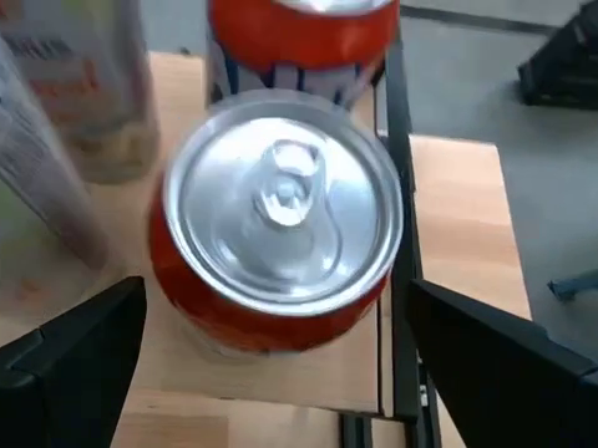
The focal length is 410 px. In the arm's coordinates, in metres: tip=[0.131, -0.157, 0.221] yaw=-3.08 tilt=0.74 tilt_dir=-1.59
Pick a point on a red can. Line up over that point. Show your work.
Red can: pixel (277, 224)
Where the gripper would land: (287, 293)
Error right in the image ~ -0.005 m
Error up in the image ~ 0.011 m
Image right, in the arm's axes = (cos(yaw), sin(yaw)) = (cos(-3.08), sin(-3.08)) = (-0.998, -0.062)
Image up, in the arm's axes = (-sin(yaw), cos(yaw)) = (0.062, -0.998)
Move = error right * image right + error up * image up = -0.005 * (-0.998, -0.062) + 0.011 * (0.062, -0.998) = (0.006, -0.011) m
New position = tip + move = (0.131, -0.157) + (0.006, -0.011) = (0.137, -0.168) m
Distance to move = sqrt(0.006**2 + (-0.011)**2) = 0.013 m
Lined up before moving (within 0.02 m)? 0.013 < 0.02, so yes
